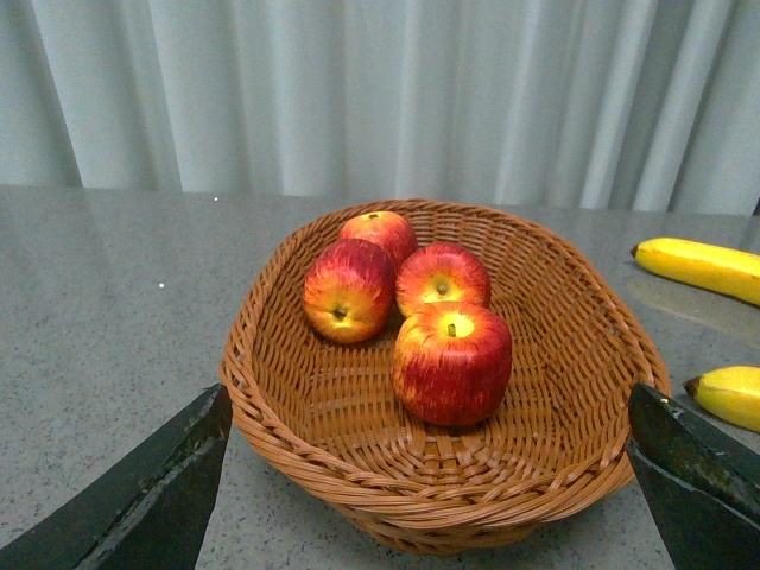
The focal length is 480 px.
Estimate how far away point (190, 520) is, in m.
0.082
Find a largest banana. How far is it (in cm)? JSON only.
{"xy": [721, 270], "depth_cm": 43.6}
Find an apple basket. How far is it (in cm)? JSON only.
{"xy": [431, 489], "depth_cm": 17.8}
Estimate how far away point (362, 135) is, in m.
0.664
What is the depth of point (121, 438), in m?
0.282
